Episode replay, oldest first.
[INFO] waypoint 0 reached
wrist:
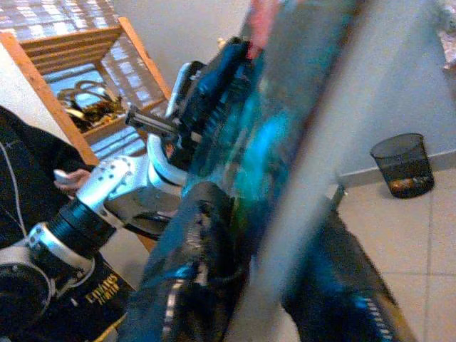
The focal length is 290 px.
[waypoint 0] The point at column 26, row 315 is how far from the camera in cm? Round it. 28 centimeters.
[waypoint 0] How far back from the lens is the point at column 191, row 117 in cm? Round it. 20 centimeters.
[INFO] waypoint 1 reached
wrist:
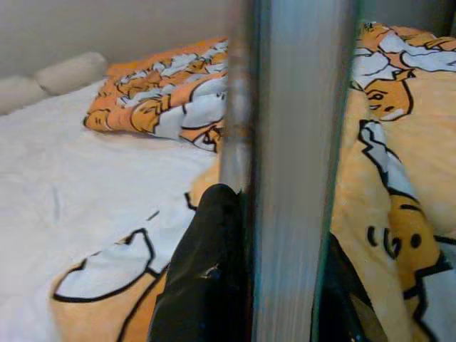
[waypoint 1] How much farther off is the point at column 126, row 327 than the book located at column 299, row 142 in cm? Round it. 21 centimeters.
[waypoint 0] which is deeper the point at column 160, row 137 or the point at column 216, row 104 The point at column 160, row 137.
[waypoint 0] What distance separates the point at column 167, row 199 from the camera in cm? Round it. 27 centimeters.
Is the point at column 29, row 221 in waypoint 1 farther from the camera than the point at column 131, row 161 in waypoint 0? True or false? True.
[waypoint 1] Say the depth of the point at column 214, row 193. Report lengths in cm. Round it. 9 centimeters.
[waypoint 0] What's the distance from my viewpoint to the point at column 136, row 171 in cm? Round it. 27 centimeters.
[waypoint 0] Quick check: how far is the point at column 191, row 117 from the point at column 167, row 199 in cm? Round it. 10 centimeters.
